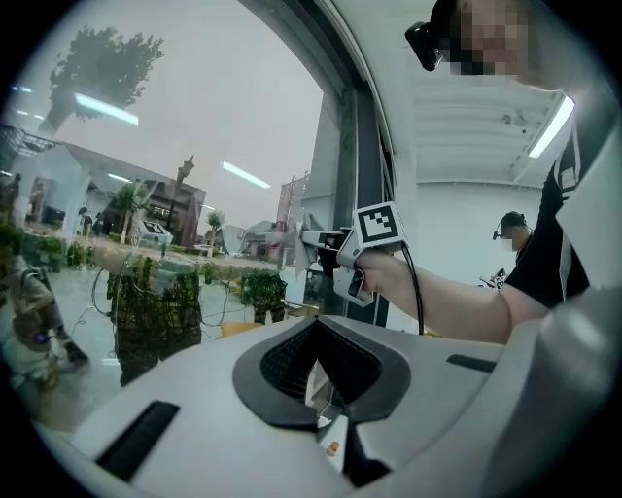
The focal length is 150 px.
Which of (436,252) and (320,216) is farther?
(436,252)

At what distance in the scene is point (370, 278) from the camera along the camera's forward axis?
0.784 feet

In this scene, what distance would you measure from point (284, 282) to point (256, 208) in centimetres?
27.8

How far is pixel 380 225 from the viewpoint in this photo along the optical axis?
0.714ft

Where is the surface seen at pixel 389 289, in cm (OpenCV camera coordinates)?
(13.0, 7.4, 22.7)

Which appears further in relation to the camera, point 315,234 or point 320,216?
point 320,216

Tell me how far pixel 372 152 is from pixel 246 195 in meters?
0.656

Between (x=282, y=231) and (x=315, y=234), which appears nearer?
(x=315, y=234)

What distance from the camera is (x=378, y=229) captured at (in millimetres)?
217

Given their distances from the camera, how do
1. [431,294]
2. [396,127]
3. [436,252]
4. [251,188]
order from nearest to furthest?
[431,294], [251,188], [396,127], [436,252]

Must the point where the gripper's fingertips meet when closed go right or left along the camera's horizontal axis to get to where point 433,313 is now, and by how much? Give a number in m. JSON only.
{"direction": "right", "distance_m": 0.183}

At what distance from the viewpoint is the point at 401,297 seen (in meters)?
0.215

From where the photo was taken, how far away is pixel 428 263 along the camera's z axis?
1.947 metres

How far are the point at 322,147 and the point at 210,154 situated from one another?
55.0cm

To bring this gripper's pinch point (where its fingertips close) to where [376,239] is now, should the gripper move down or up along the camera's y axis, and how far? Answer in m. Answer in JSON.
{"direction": "up", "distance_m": 0.063}

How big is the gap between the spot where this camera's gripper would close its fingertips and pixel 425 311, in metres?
0.196

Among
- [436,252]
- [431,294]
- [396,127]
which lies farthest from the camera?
[436,252]

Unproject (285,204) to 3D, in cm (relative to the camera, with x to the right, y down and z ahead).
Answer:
(-10.3, -15.6, 54.0)

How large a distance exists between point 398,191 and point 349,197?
3.647 ft

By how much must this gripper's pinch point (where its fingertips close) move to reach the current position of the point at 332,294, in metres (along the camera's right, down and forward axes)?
(0.084, 0.164, 0.527)

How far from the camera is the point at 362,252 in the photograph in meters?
0.225

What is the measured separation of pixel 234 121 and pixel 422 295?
0.669 m

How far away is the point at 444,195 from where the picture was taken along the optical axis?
1.891m

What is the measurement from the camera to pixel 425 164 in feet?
5.850

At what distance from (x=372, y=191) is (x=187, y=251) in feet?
2.390

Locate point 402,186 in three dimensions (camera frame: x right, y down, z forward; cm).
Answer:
(98.2, -64.9, 138.4)

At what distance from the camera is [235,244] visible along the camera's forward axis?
0.405m
